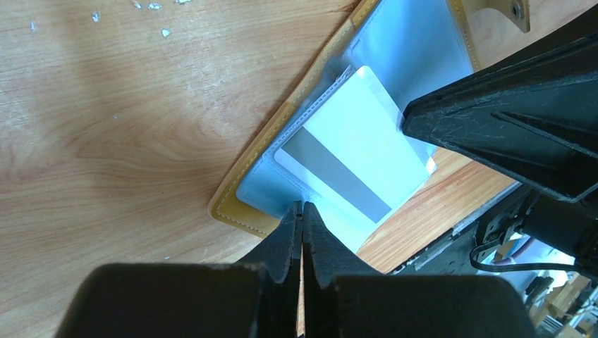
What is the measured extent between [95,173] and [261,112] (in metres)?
0.06

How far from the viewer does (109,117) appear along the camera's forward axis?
0.313 ft

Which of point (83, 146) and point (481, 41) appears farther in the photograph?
point (481, 41)

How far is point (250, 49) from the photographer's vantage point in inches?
4.40

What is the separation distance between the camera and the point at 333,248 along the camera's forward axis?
0.09 meters

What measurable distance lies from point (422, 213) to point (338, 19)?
0.558ft

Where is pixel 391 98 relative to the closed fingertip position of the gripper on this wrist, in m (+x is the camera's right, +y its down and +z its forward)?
(0.045, -0.054, 0.003)

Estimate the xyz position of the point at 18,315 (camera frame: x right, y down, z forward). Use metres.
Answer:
(-0.099, 0.050, 0.104)

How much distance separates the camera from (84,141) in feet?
0.31

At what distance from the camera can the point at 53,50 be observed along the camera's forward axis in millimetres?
82

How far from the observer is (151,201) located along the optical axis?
114mm

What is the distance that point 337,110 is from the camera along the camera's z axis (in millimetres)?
131

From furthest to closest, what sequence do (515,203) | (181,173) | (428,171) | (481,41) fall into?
(515,203)
(481,41)
(428,171)
(181,173)

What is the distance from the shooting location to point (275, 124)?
0.13m

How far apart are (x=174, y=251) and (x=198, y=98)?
2.60 inches

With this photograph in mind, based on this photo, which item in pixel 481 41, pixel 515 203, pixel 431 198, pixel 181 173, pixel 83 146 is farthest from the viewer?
pixel 515 203

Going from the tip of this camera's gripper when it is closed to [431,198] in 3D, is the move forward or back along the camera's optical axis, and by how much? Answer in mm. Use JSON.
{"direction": "forward", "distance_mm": 90}

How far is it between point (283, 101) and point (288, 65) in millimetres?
14

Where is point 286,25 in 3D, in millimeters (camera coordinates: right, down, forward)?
(-7, -56, 116)

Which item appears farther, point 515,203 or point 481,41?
point 515,203

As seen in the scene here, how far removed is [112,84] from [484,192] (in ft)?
1.03

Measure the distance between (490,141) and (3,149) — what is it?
0.17m

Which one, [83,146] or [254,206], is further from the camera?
[254,206]

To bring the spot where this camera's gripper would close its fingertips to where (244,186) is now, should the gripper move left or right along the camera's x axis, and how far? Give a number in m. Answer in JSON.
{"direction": "left", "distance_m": 0.024}

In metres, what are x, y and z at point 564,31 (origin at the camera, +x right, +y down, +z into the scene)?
(0.102, -0.055, 0.119)

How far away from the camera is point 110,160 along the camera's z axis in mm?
101

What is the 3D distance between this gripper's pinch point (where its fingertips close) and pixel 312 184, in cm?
1.4
